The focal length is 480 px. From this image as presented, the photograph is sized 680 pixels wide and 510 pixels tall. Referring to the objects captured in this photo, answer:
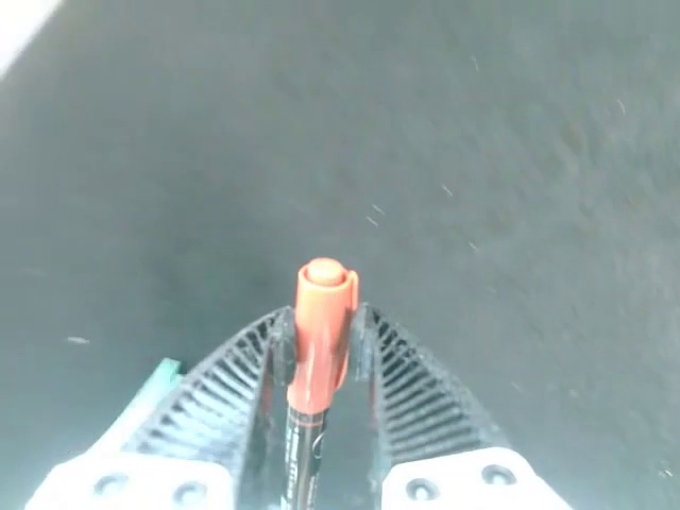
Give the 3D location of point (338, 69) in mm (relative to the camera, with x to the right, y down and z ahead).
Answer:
(-7, -99, 255)

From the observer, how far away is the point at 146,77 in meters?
0.299

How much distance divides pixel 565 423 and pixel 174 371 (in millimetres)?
227

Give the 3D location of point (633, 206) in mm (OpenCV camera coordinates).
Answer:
(121, -21, 207)

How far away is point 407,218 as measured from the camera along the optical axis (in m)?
0.246

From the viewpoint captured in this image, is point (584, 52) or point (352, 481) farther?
point (352, 481)

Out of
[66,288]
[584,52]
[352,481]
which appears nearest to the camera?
[584,52]

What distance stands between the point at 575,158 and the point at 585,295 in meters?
0.062

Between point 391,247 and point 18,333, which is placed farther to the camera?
point 18,333

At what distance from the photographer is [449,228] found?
0.238 m

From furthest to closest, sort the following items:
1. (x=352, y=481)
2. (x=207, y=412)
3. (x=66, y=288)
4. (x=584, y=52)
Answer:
(x=66, y=288)
(x=352, y=481)
(x=584, y=52)
(x=207, y=412)

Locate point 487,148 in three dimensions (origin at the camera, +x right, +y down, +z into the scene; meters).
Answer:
(0.064, -0.051, 0.229)

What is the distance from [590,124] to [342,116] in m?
0.119

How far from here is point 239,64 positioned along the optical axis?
0.908 feet

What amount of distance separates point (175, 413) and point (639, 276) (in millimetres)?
197

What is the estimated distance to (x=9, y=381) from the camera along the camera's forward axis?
0.375 metres

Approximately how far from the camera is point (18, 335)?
14.43 inches

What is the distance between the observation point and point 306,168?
0.874 ft

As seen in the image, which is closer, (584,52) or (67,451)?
(584,52)

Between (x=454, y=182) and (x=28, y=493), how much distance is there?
1.321 ft

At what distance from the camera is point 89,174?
31.9cm

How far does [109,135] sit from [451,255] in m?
0.231

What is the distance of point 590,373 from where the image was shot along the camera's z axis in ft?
0.718
